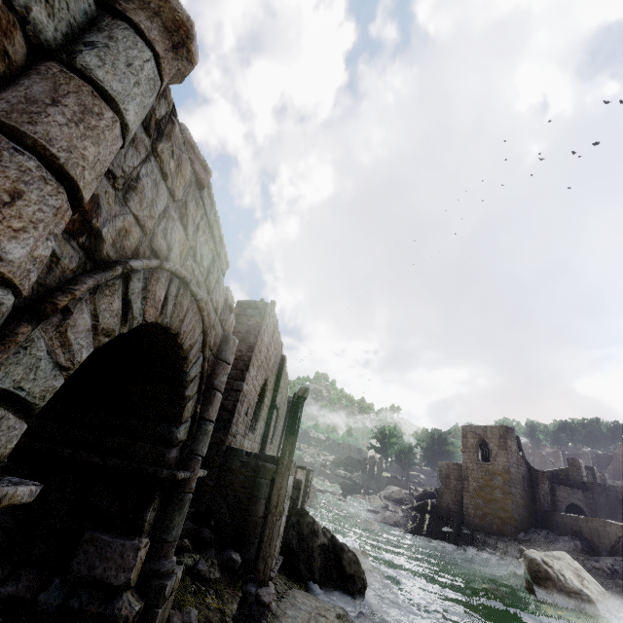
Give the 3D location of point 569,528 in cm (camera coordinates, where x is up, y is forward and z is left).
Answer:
(-2113, 3039, -2521)

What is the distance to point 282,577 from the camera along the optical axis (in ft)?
37.2

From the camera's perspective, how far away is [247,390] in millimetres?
11852

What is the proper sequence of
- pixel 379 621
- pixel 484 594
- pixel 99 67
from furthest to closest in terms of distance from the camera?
pixel 484 594, pixel 379 621, pixel 99 67

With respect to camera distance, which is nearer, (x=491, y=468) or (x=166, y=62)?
(x=166, y=62)

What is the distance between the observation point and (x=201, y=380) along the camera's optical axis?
5.88m

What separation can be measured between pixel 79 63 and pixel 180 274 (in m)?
2.35

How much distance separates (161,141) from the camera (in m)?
3.07

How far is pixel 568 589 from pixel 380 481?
159 ft

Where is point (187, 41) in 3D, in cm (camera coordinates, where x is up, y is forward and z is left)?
(215, 248, 99)

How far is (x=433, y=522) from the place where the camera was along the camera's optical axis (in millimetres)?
38906

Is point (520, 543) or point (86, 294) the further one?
point (520, 543)

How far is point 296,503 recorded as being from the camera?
17.2 meters

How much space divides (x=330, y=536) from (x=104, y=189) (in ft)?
49.8

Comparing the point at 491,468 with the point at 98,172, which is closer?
the point at 98,172

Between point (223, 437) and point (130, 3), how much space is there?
10382 millimetres

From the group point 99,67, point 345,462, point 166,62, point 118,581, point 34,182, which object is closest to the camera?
point 34,182

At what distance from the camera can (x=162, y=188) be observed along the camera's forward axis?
3.26 m

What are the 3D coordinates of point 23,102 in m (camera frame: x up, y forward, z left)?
(1.07, 1.60, 1.48)

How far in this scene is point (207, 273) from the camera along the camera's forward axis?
5.18 metres

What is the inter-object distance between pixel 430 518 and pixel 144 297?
162 ft

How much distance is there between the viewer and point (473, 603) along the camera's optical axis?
19.2m

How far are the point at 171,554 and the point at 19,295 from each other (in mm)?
5810
